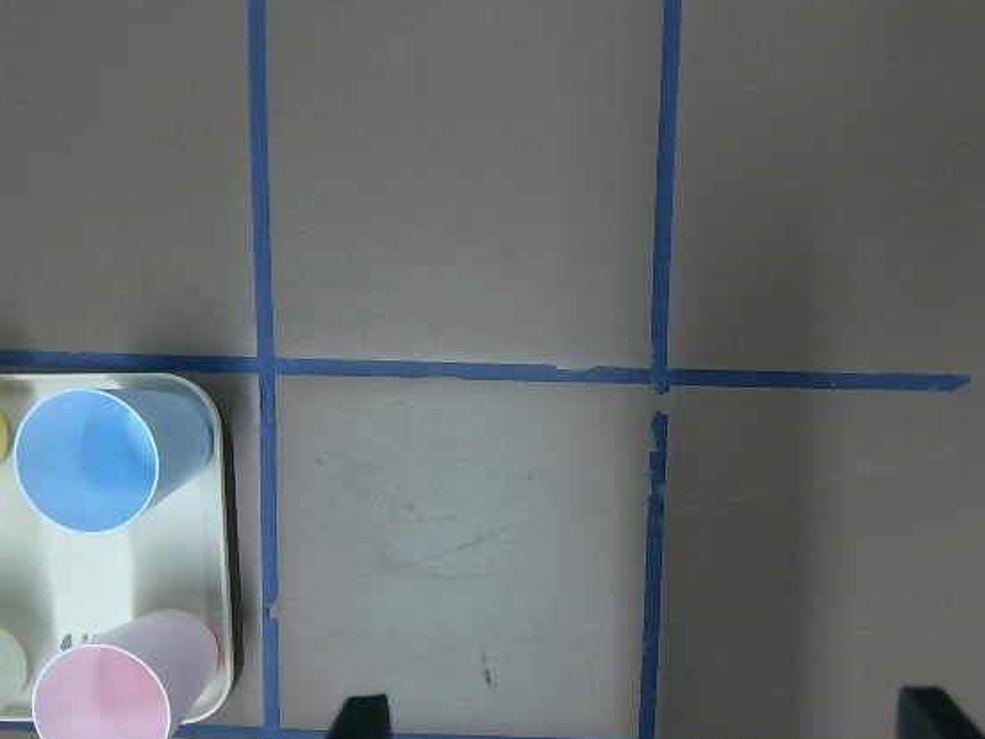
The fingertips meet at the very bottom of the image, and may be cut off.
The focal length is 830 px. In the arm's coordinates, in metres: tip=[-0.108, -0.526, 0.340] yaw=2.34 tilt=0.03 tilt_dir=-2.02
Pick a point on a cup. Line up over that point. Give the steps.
Cup: pixel (116, 693)
Spot straight below the gripper: (607, 459)
Gap right in the image ≈ -0.286 m
Gap up in the image ≈ -0.126 m
Image right, in the arm's axes = (cos(yaw), sin(yaw)) = (cos(2.34), sin(2.34)) = (-0.696, 0.718)
Image up, in the arm's axes = (-sin(yaw), cos(yaw)) = (-0.718, -0.696)
Move = gap right × image right + gap up × image up = -0.286 × (-0.696, 0.718) + (-0.126) × (-0.718, -0.696) = (0.290, -0.118) m
New position = tip + move = (-0.108, -0.526) + (0.290, -0.118) = (0.182, -0.644) m
Distance to move = √(0.290² + (-0.118)²) = 0.313 m
Lined up before moving (within 0.02 m)? 0.313 ≥ 0.02, so no
